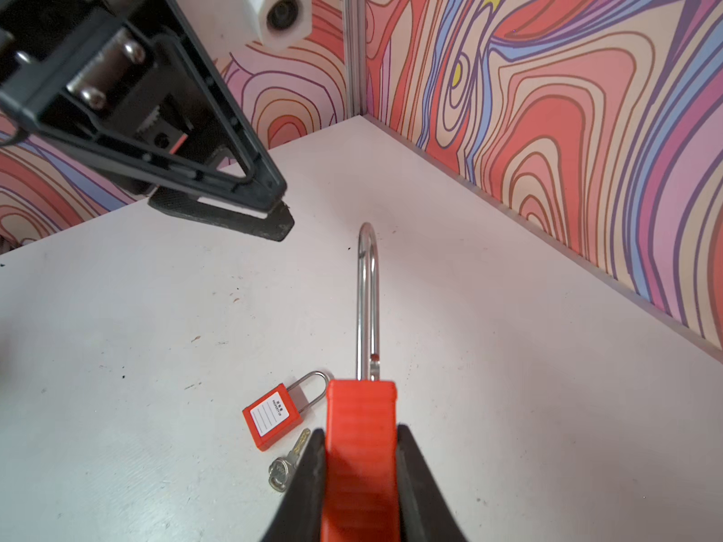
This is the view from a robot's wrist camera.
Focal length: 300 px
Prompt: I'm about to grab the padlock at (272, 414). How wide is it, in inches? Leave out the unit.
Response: 1.6

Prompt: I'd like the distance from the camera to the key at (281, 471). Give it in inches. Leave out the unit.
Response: 11.1

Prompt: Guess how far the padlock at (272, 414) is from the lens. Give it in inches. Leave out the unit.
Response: 11.6

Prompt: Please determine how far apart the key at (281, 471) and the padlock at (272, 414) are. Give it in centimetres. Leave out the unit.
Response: 4.7

